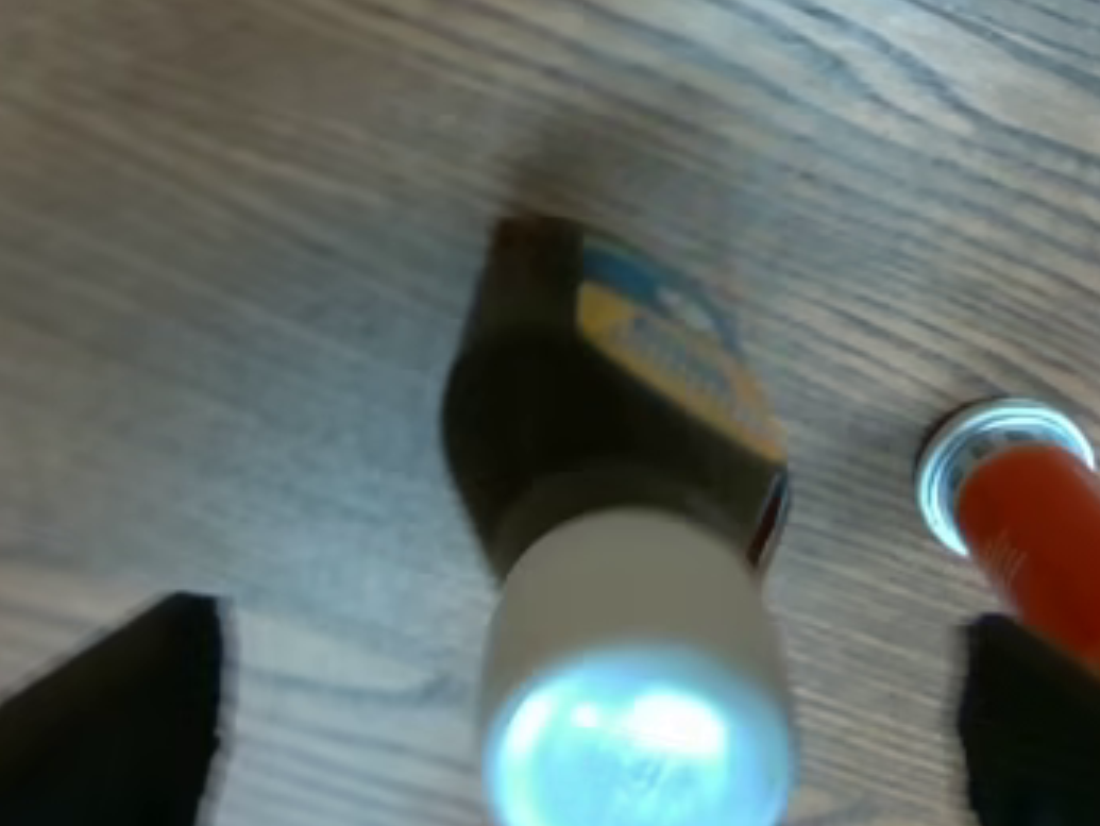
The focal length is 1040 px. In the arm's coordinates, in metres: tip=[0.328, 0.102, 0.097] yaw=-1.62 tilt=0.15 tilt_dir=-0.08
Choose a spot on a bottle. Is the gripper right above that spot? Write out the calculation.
Bottle: pixel (607, 428)
Where the gripper would land: (579, 651)
Offset right in the picture ≈ 0.004 m
Offset up in the picture ≈ 0.008 m
Picture right, in the arm's axes = (cos(yaw), sin(yaw)) = (cos(-1.62), sin(-1.62)) = (-0.049, -0.999)
Picture up, in the arm's axes = (-sin(yaw), cos(yaw)) = (0.999, -0.049)
Move = offset right × picture right + offset up × picture up = 0.004 × (-0.049, -0.999) + 0.008 × (0.999, -0.049) = (0.008, -0.004) m
Goal = tip + move = (0.328, 0.102) + (0.008, -0.004) = (0.336, 0.098) m
Length of the move = √(0.008² + (-0.004)²) = 0.009 m
Lined up (within 0.02 m)? 0.009 < 0.02, so yes
